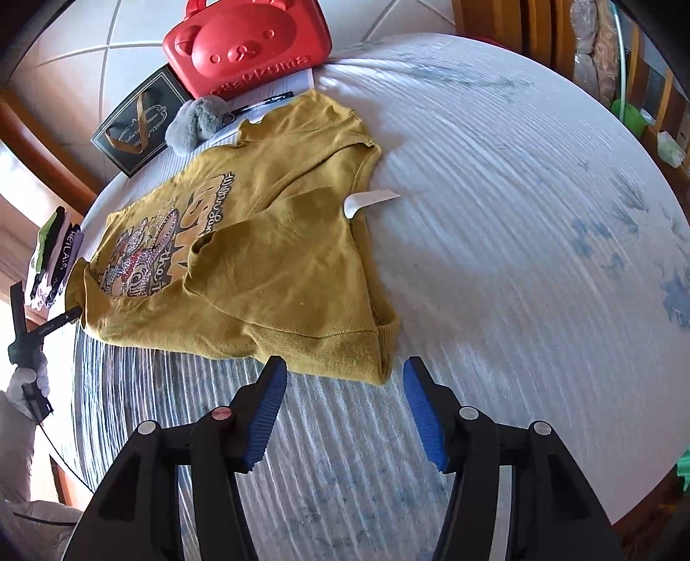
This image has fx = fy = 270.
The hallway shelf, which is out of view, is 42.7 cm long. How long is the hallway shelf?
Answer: 42.7 cm
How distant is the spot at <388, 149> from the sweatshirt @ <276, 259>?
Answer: approximately 14.7 centimetres
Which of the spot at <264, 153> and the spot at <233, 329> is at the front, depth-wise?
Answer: the spot at <233, 329>
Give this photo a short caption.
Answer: A mustard-yellow sweatshirt lies partly folded on a round table in front of a robot gripper.
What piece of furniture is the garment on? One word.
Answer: Table
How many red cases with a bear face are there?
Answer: There is one red case with a bear face.
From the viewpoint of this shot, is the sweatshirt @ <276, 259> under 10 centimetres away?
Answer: no
